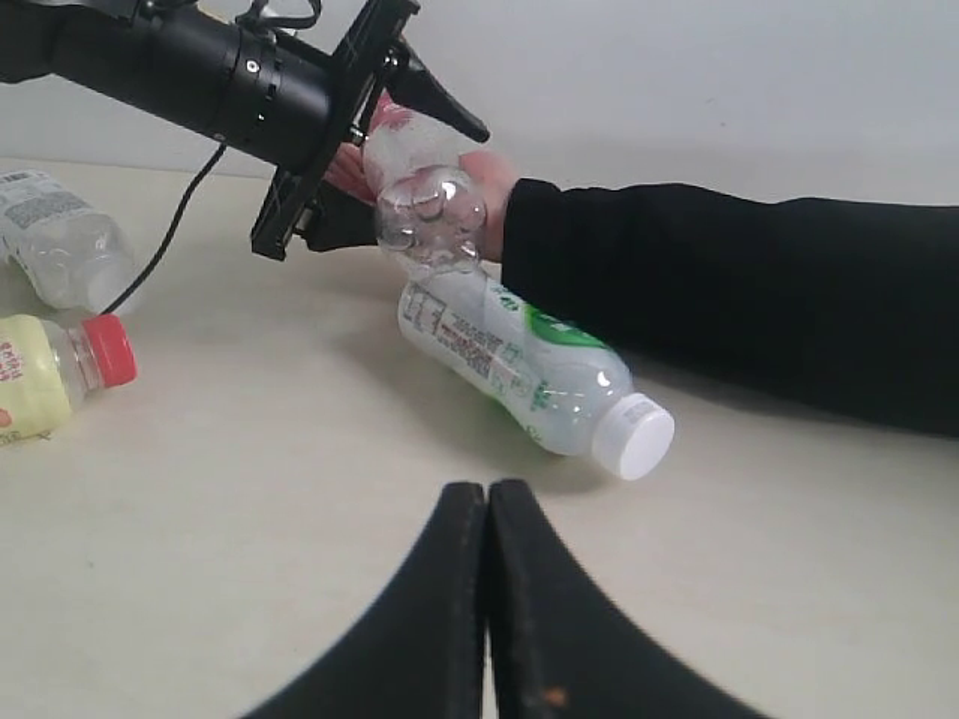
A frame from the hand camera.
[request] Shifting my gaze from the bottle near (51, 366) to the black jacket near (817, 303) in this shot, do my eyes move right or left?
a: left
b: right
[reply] b
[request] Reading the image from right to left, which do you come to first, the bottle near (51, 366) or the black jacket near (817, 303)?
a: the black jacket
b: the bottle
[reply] a
